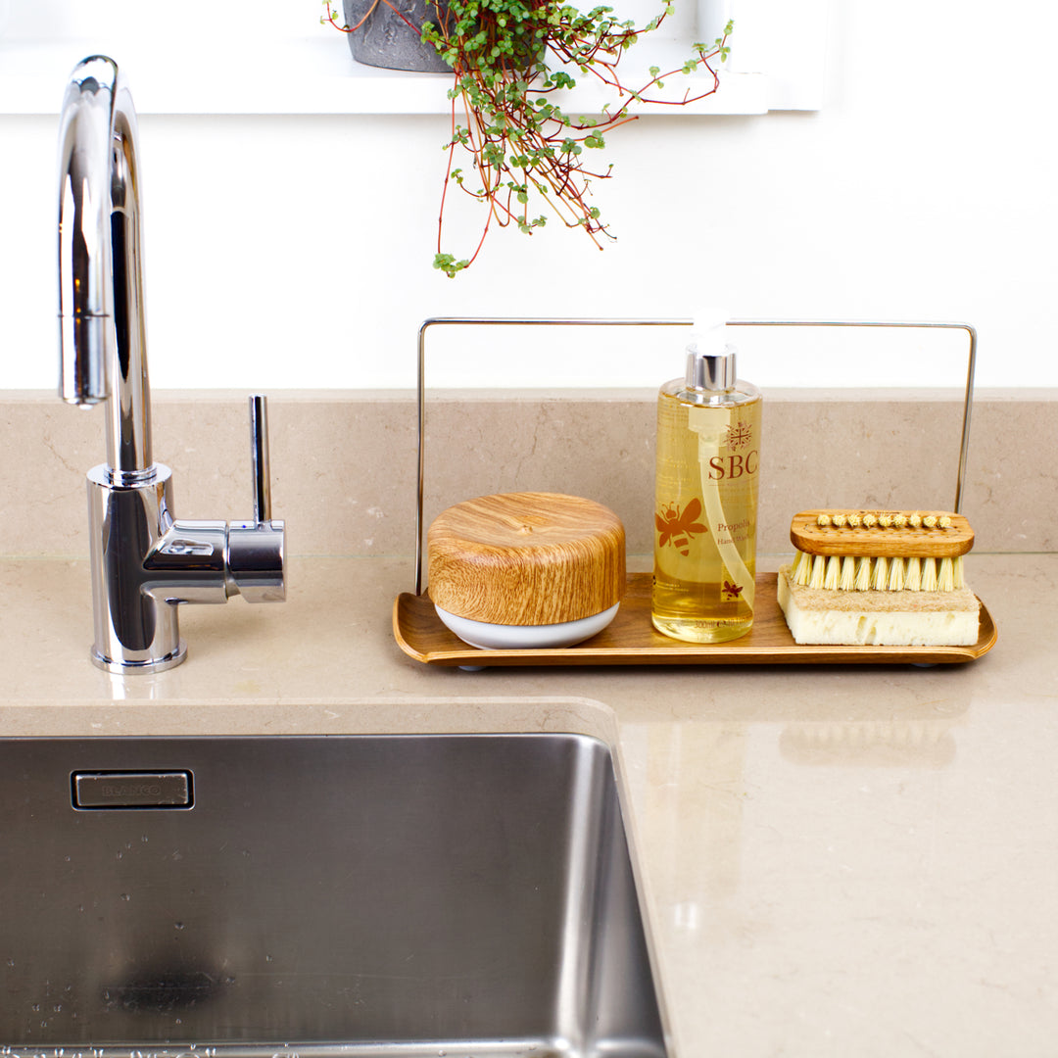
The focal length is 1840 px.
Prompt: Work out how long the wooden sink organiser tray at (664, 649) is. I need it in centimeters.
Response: 34.5 centimetres.

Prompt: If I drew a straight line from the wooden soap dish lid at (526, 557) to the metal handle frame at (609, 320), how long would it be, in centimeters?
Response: 23.8 centimetres.

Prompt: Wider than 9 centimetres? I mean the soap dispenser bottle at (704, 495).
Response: No.

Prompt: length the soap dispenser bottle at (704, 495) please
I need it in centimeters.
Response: 18.8 centimetres.

